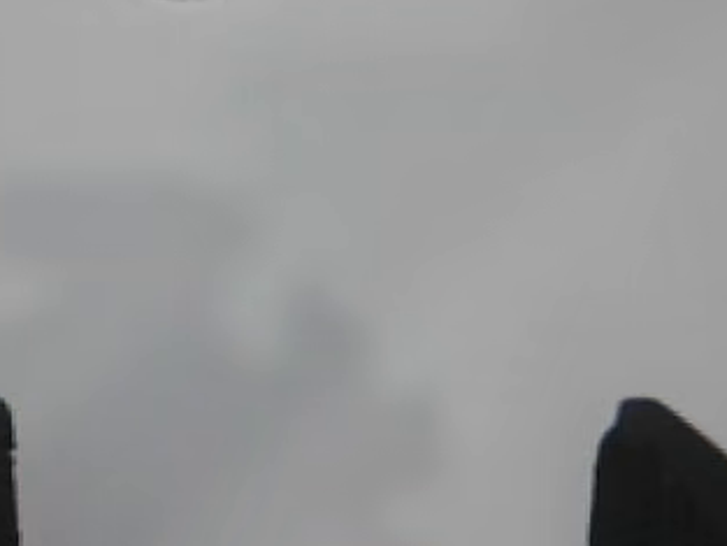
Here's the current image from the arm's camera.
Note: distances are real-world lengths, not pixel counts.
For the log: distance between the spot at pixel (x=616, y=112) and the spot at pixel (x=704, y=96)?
Roughly 3.5 cm.

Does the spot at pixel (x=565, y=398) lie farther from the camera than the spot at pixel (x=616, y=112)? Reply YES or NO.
NO.

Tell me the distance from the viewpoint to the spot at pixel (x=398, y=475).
Roughly 35.5 cm.

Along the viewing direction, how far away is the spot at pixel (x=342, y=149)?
Roughly 42.7 cm.

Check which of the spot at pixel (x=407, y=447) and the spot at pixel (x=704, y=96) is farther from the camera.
The spot at pixel (x=704, y=96).

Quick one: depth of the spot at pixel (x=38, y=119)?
Roughly 43.4 cm.

